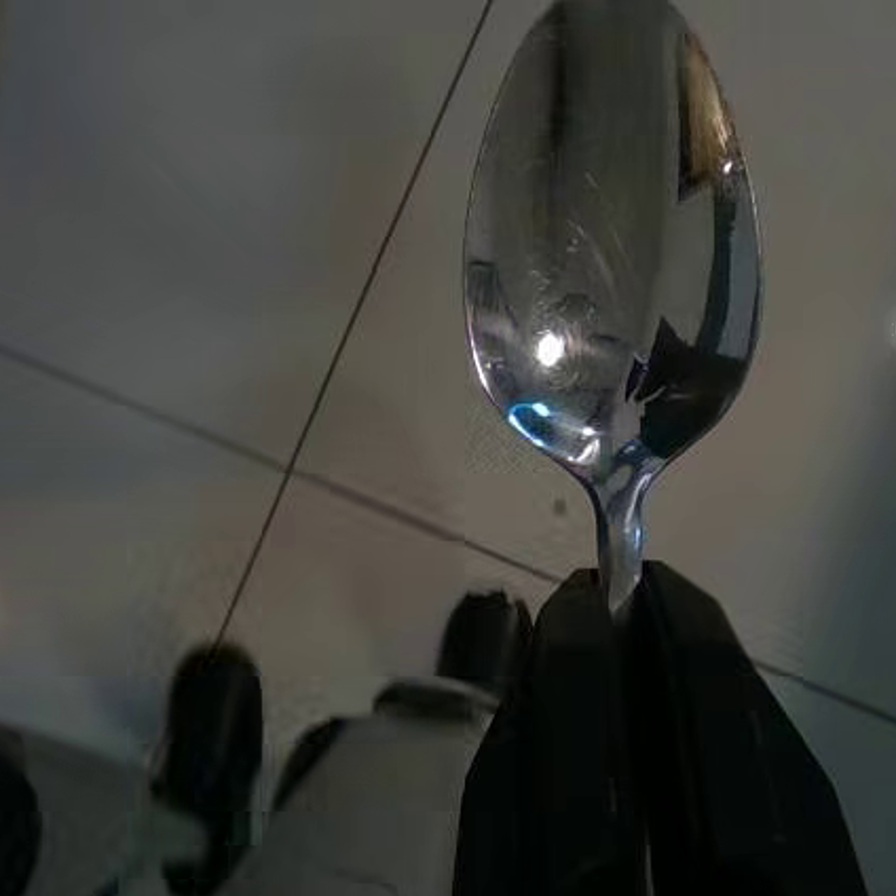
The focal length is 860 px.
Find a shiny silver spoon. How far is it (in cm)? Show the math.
Pixel: (611, 254)
Edges: (465, 301), (759, 301)
Size in the image = 759 − 465 = 294 px
Actual size ≈ 4.0 cm
Distance = focal length × actual size / size in the image = 860 × 4.0 / 294 = 11.7 cm
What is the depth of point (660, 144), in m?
0.111
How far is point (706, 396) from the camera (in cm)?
11.4
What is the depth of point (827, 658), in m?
0.645
